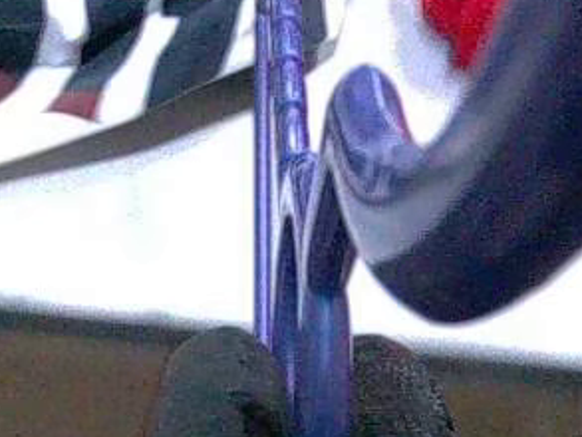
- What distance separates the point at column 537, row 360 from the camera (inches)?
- About 8.3 in.
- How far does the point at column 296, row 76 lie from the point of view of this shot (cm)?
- About 14.9 cm.
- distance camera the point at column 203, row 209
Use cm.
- About 24.7 cm.
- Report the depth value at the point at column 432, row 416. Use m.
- About 0.072 m.
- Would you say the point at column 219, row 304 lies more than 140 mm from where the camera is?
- Yep.
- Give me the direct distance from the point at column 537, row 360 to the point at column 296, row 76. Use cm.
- About 10.7 cm.
